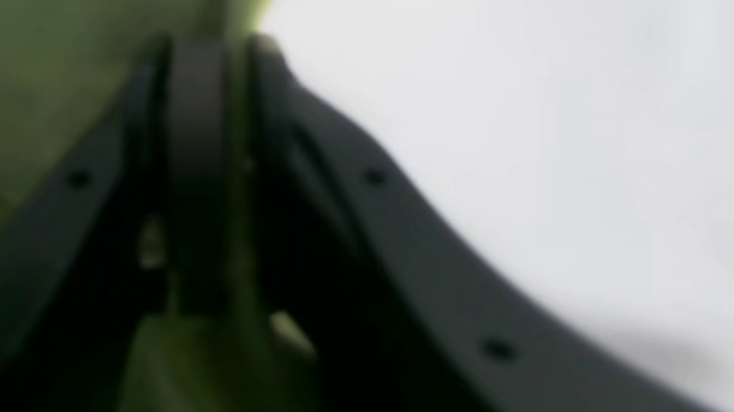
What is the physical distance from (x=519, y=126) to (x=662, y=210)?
0.037 meters

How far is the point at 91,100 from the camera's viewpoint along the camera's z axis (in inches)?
4.62

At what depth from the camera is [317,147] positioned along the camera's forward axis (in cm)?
8.7

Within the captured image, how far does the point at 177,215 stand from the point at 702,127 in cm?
13.3

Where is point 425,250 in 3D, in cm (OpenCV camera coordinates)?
(0.6, 0.4, 7.3)

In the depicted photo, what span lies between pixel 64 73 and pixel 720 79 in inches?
5.84

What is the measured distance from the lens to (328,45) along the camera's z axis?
168mm

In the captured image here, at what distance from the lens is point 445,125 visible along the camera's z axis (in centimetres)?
17.1

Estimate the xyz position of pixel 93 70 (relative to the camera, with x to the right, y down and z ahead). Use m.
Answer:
(-0.052, -0.026, 0.117)

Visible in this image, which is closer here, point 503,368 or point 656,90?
point 503,368

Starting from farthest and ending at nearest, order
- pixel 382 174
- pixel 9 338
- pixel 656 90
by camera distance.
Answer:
pixel 656 90
pixel 382 174
pixel 9 338

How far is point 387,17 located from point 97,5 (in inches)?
3.05

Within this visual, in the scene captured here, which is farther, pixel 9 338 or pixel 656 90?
pixel 656 90

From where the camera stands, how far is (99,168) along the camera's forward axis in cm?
7.8

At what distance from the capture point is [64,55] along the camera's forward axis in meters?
0.116

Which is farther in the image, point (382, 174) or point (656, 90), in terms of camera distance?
point (656, 90)

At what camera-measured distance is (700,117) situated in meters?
0.171

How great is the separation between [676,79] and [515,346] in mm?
130

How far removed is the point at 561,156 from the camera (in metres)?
0.172

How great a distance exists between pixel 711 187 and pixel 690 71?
0.028 m

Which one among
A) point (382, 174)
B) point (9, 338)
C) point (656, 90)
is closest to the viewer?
point (9, 338)

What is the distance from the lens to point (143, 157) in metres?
0.085

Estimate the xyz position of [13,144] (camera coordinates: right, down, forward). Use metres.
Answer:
(-0.069, -0.011, 0.118)
